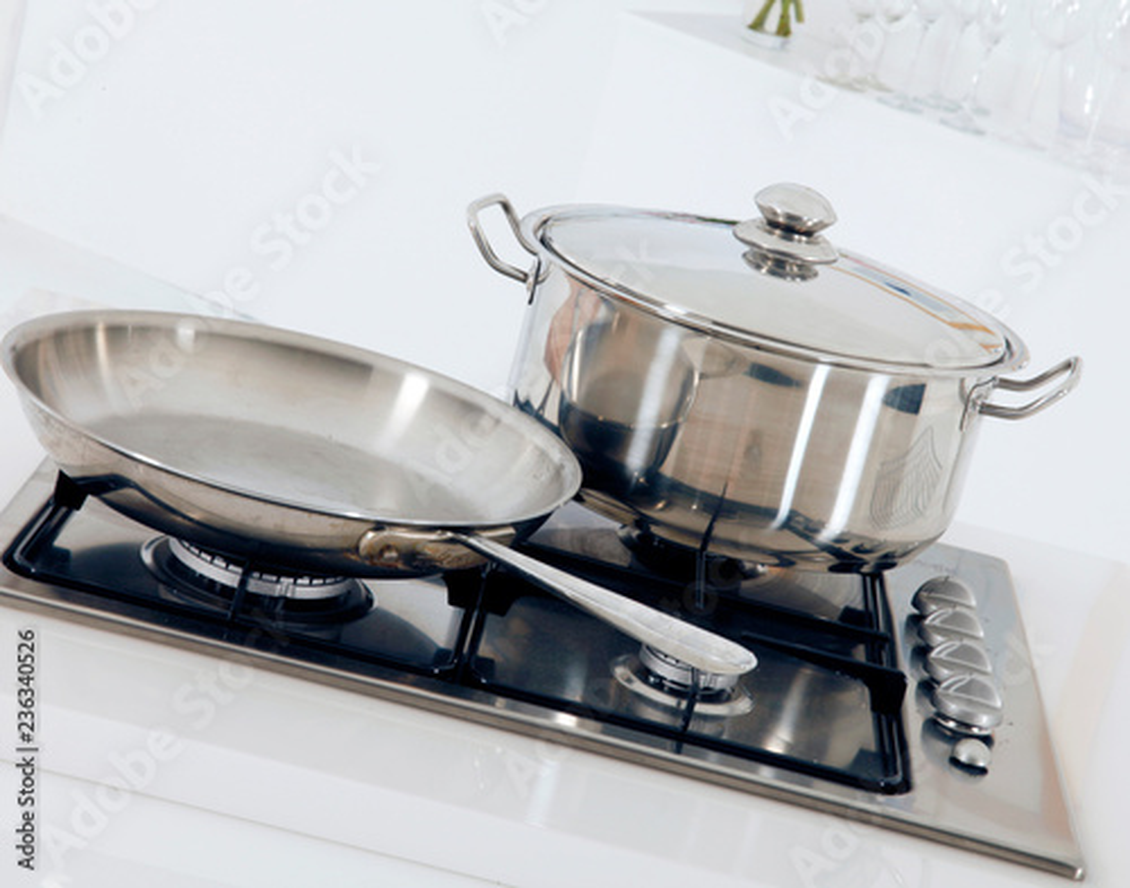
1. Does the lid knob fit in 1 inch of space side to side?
no
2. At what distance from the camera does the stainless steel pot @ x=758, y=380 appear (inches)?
around 41.8 inches
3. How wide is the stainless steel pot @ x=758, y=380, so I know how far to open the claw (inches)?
around 10.2 inches
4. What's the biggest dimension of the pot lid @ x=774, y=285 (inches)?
around 10.5 inches
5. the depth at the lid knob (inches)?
around 46.1 inches
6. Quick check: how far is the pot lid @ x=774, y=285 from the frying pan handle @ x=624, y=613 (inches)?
around 9.3 inches
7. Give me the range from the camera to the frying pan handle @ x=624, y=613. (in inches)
around 38.0 inches
